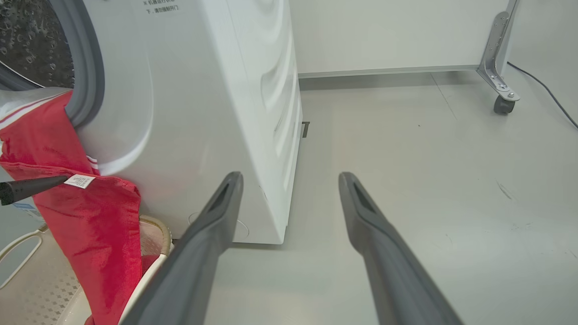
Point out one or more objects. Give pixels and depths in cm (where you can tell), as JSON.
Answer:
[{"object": "castor leg", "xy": [501, 92], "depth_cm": 64.8}, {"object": "perforated drum", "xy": [17, 27], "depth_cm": 41.0}, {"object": "grey gasket", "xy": [86, 63], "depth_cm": 23.7}, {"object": "dark cable", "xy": [567, 115]}]

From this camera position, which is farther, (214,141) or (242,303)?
(242,303)

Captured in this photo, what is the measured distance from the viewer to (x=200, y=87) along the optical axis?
230mm

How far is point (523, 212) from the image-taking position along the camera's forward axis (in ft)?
1.439

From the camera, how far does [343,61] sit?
77.6 centimetres

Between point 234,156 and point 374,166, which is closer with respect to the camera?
point 234,156

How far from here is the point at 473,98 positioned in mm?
725

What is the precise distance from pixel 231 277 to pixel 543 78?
106.1 centimetres

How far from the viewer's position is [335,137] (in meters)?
0.677

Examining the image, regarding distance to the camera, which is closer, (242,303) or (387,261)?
(387,261)

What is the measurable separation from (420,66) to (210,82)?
737 mm

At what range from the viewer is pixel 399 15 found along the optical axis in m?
0.683

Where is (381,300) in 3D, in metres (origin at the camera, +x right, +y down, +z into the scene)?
(0.025, 0.038, 0.066)

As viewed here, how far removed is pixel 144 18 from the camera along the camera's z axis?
0.633ft

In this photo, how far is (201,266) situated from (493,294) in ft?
1.487

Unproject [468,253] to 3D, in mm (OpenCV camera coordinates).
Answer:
(293, 148, 395)

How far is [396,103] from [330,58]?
241 mm

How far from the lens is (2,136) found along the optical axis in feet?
0.952
